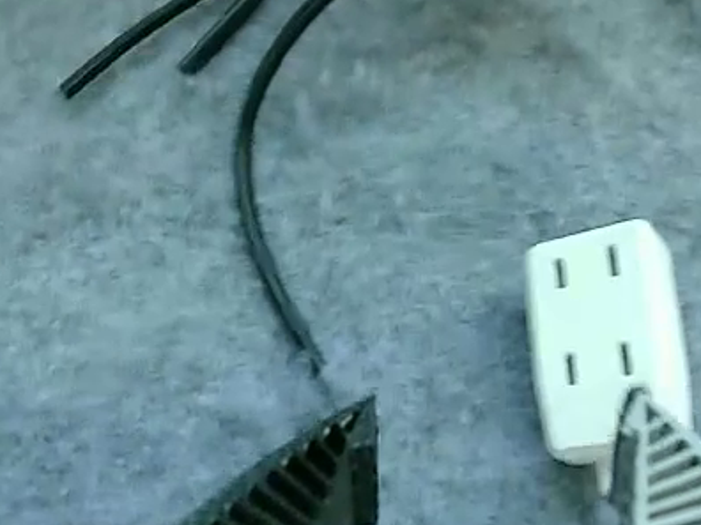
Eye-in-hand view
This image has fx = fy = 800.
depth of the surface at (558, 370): 17.1 cm.
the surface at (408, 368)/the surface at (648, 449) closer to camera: The surface at (648, 449).
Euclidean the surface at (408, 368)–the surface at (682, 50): 12.2 cm.
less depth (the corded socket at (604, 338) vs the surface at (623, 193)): The corded socket at (604, 338).
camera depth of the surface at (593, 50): 22.6 cm.
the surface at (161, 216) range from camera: 21.3 cm.
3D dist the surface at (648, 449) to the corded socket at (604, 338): 6.2 cm.
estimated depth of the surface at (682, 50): 22.3 cm.
